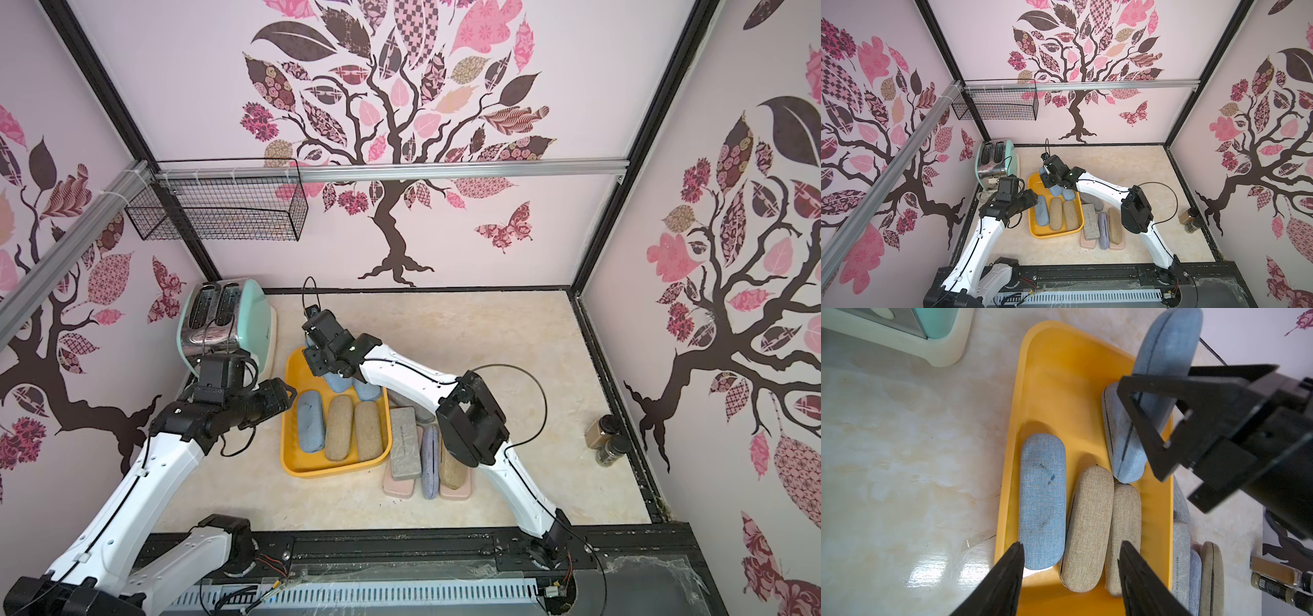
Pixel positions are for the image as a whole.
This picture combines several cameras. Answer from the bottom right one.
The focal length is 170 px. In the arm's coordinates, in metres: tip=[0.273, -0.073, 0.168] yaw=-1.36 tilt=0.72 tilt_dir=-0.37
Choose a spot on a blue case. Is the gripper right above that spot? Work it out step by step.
Blue case: pixel (1041, 500)
Spot straight below the gripper: (1024, 514)
Offset right in the image ≈ 0.021 m
Offset up in the image ≈ 0.015 m
Image right, in the arm's axes = (cos(yaw), sin(yaw)) = (cos(-1.36), sin(-1.36)) = (0.209, -0.978)
Image up, in the arm's axes = (-sin(yaw), cos(yaw)) = (0.978, 0.209)
Move = offset right × image right + offset up × image up = 0.021 × (0.209, -0.978) + 0.015 × (0.978, 0.209) = (0.019, -0.017) m
Goal = tip + move = (0.273, -0.073) + (0.019, -0.017) = (0.292, -0.090) m
Length of the move = √(0.019² + (-0.017)²) = 0.025 m
Lined up (within 0.02 m)? 0.025 ≥ 0.02, so no
